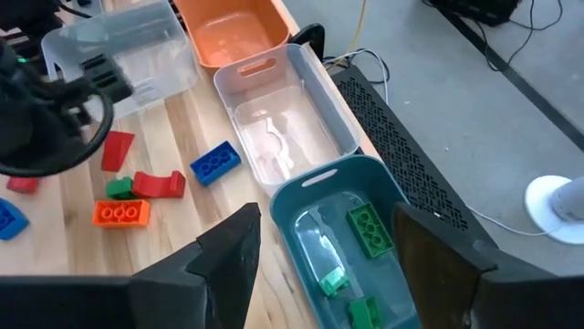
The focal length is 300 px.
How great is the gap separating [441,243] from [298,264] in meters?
0.288

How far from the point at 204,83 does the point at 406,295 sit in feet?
1.451

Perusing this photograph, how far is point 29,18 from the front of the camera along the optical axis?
0.463 meters

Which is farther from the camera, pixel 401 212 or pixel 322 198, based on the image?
pixel 322 198

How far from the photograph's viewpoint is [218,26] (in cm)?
55.9

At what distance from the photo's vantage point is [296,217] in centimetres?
39.8

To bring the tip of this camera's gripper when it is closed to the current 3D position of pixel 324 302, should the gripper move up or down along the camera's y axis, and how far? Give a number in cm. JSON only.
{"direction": "down", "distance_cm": 14.4}

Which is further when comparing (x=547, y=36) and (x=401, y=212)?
(x=547, y=36)

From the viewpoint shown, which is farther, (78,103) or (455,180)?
(455,180)

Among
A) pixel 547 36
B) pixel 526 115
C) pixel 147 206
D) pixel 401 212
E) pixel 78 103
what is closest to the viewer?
pixel 401 212

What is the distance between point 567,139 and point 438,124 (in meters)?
0.615

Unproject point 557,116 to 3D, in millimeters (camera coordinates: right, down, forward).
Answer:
(1331, -251, 1484)

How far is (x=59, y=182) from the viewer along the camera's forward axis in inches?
17.05

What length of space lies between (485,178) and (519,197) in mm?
156

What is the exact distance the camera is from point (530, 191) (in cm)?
127.9

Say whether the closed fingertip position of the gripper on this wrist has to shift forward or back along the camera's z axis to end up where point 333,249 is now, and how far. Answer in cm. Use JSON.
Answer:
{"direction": "forward", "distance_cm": 27.5}

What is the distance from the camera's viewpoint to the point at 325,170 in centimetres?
35.8

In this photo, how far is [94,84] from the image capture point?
29.4 centimetres

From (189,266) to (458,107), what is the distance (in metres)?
1.723

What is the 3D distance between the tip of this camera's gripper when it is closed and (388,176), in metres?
0.257

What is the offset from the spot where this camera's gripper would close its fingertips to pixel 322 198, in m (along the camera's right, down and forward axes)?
(0.027, 0.026, 0.298)

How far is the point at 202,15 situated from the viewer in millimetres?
543

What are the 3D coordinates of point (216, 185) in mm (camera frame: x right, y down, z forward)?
(-114, 29, 428)

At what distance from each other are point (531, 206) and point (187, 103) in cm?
143.9

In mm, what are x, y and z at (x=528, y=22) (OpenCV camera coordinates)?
(1405, -864, 1764)

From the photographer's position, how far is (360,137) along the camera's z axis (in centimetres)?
45.3

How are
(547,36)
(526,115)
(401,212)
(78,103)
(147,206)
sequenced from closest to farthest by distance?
(401,212) < (78,103) < (147,206) < (526,115) < (547,36)
